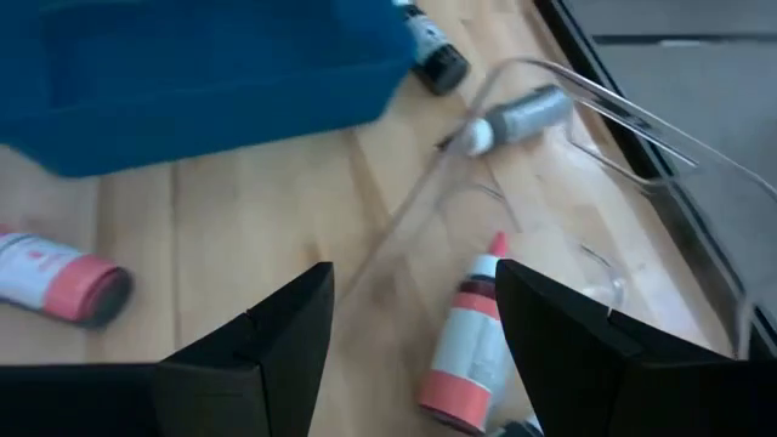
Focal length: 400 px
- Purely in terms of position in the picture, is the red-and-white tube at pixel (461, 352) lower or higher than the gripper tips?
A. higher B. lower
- B
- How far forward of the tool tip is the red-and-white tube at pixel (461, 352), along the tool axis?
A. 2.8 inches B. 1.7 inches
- A
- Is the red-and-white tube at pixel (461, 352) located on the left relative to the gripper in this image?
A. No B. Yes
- A
